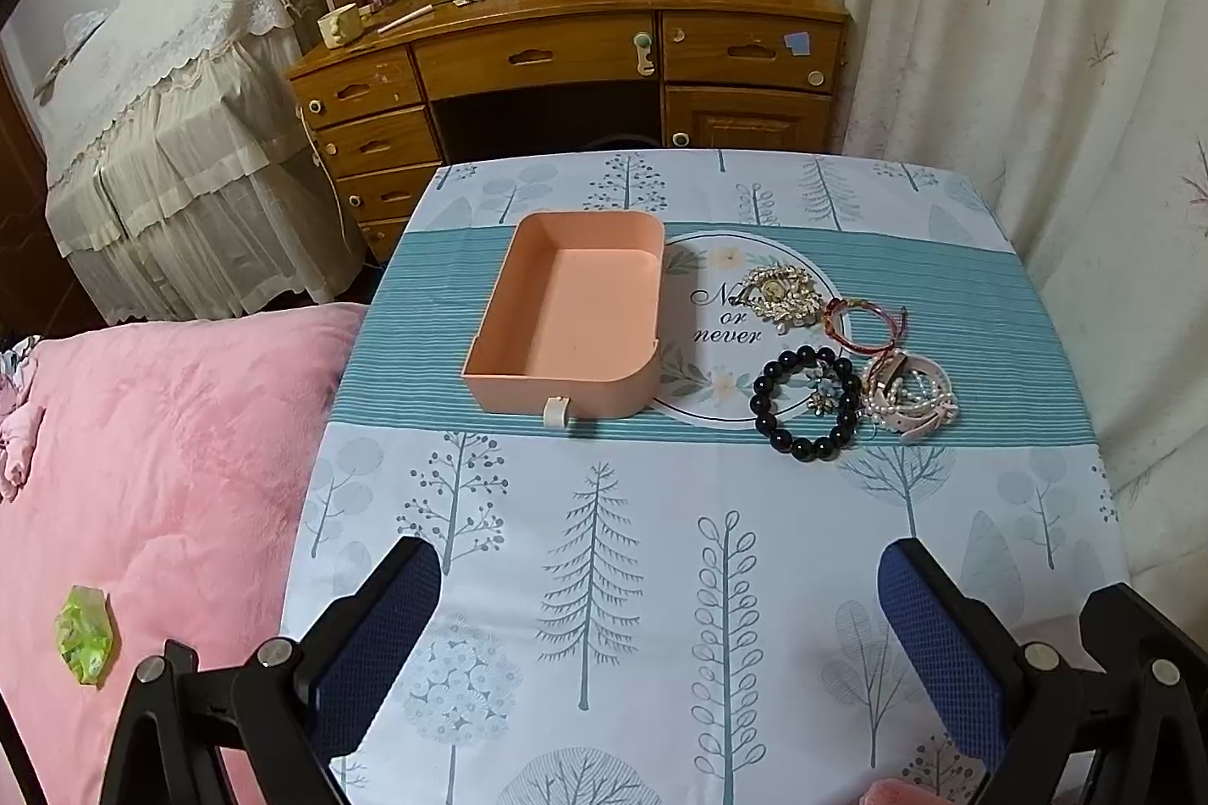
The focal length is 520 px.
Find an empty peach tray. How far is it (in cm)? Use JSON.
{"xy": [570, 317], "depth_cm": 42.3}
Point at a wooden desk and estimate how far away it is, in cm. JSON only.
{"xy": [570, 68], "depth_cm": 85.1}
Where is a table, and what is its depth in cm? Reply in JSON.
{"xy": [656, 625], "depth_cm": 29.7}
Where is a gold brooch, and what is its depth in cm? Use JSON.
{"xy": [780, 296], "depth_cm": 42.3}
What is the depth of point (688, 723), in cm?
26.4
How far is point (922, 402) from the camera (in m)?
0.35
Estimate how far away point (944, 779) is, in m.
0.23
